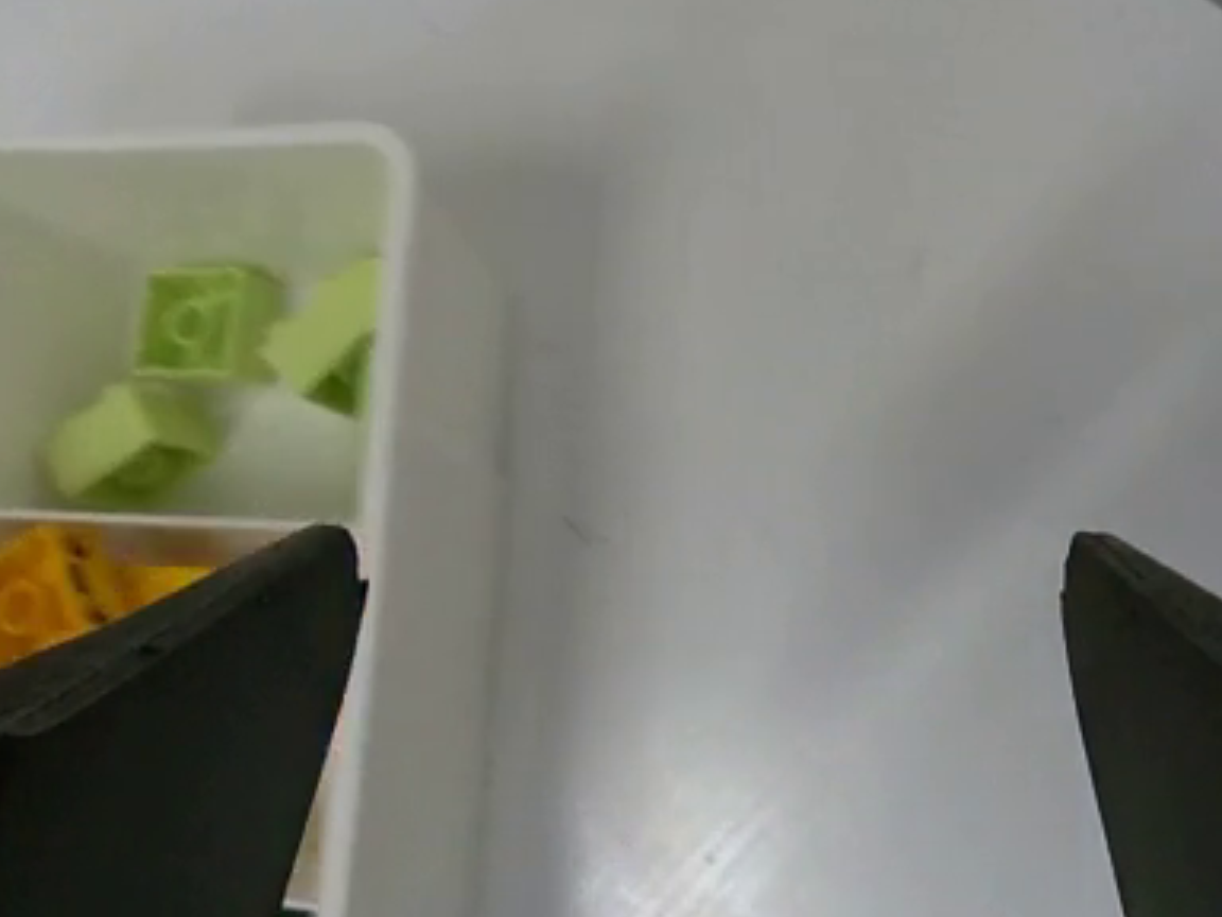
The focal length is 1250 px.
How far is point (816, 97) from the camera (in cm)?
37.0
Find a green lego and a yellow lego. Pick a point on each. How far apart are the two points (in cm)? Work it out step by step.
Green lego: at (205, 316), depth ≈ 35.6 cm
Yellow lego: at (49, 587), depth ≈ 31.7 cm
Offset in the image plane ≈ 7.6 cm
Depth offset = 35.6 − 31.7 = 3.9 cm
Distance = √(offset in the image plane² + depth offset²) = √(7.6² + 3.9²) = 8.5 cm
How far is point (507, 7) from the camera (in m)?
0.392
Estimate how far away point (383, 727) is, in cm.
27.0
